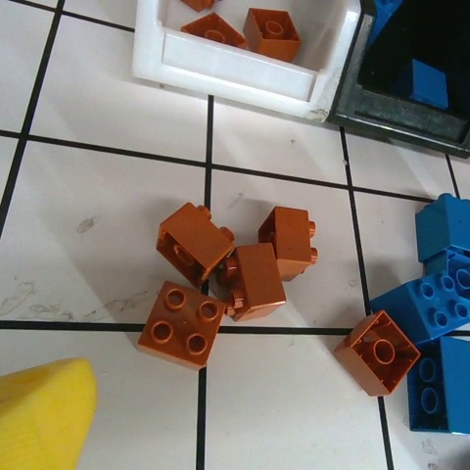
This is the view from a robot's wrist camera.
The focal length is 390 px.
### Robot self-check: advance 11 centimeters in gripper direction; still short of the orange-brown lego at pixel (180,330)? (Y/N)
N

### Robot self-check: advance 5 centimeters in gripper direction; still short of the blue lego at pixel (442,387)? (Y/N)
Y

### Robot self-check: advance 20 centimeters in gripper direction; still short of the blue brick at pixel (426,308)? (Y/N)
N

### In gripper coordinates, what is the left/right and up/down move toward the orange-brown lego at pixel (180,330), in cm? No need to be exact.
It's 5 centimeters left and 4 centimeters down.

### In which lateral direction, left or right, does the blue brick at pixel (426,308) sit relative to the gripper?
Hmm, right.

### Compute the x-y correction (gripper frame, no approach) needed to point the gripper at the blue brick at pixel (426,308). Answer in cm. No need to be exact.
The gripper should go 8 centimeters right and 5 centimeters down.

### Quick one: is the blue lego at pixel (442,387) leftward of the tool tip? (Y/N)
N

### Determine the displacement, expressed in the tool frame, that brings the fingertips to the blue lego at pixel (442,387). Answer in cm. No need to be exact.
The hand-frame displacement from the fingertips to the blue lego at pixel (442,387) is 9 centimeters right, 9 centimeters down and 8 centimeters forward.

